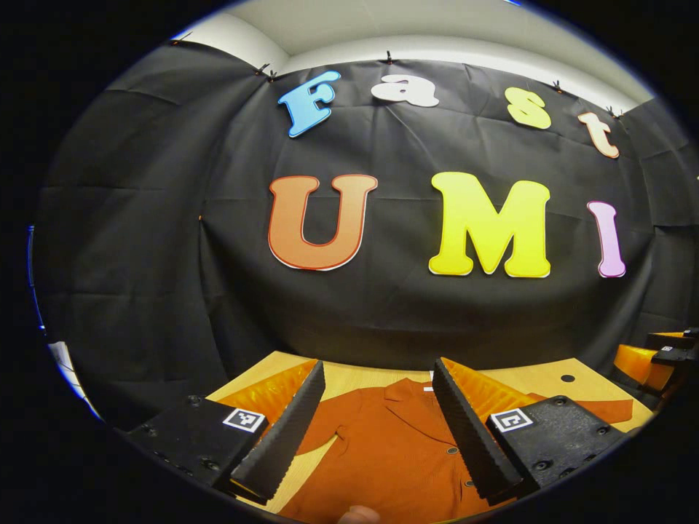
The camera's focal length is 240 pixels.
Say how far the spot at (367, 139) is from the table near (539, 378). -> 93cm
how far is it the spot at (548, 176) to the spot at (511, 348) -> 60cm
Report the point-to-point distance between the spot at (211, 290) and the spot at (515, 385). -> 95cm
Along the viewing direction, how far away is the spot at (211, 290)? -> 66cm
